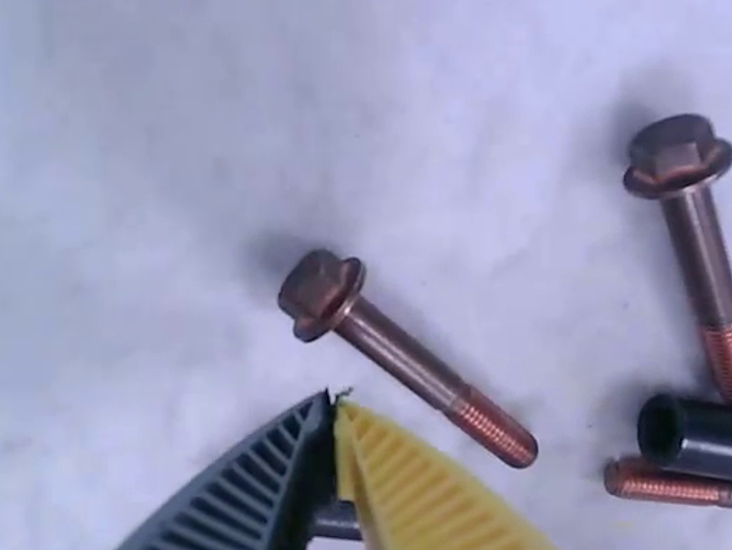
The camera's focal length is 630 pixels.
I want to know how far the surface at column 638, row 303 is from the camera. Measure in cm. 14.6 cm.
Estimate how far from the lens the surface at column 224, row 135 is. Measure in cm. 13.1 cm.
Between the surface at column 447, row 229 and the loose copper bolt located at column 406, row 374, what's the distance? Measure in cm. 3.4 cm.
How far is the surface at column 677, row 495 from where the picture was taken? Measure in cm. 15.4 cm.
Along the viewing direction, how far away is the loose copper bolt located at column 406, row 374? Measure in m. 0.142 m.
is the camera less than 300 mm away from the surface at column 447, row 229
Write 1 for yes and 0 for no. 1
